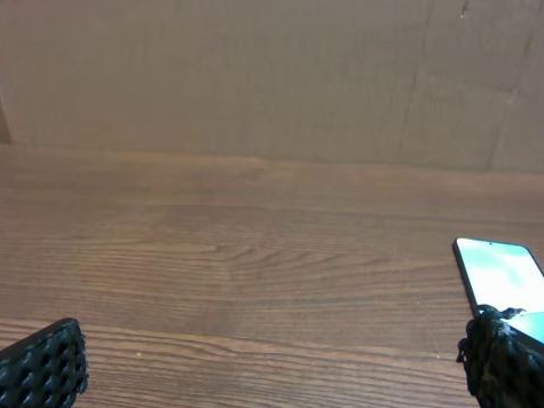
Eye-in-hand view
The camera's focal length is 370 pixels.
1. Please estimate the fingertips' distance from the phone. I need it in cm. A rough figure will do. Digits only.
35
